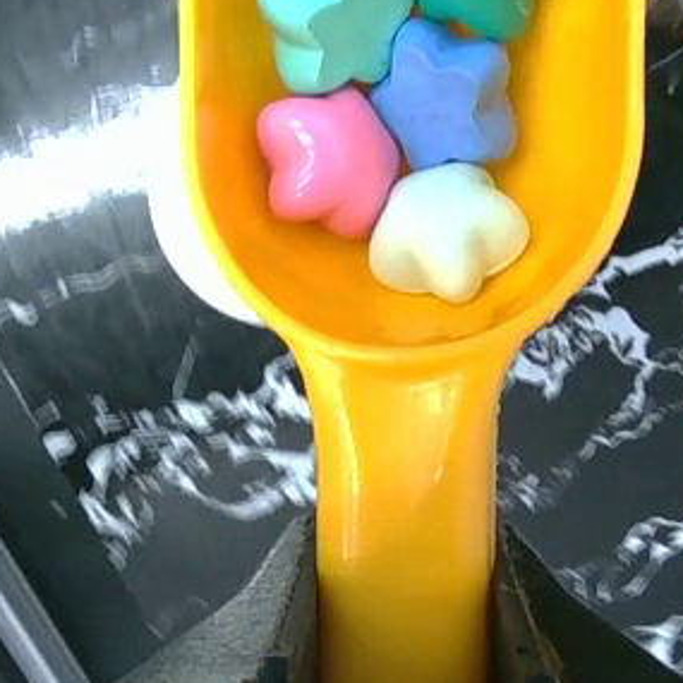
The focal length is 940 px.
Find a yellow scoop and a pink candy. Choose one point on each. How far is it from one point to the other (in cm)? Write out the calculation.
Yellow scoop: pixel (401, 370), depth ~ 10.5 cm
Pink candy: pixel (327, 144), depth ~ 11.0 cm
Offset across the image ~ 2.8 cm
Depth offset = 11.0 - 10.5 = 0.5 cm
Total distance = sqrt(offset across the image**2 + depth offset**2) = sqrt(2.8**2 + 0.5**2) = 2.8 cm
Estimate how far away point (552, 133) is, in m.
0.114
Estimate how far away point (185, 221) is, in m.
0.299
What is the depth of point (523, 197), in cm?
11.6
